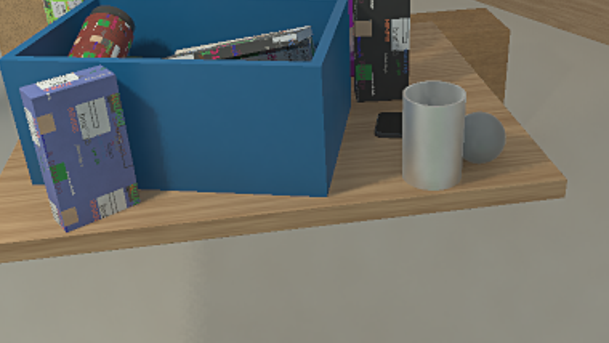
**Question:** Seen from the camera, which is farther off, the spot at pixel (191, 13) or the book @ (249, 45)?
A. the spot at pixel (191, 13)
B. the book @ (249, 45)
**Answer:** A

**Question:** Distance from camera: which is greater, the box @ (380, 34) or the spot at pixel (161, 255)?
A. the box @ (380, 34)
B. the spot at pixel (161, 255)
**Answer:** B

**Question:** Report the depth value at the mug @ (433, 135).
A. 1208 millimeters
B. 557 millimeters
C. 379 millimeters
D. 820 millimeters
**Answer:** D

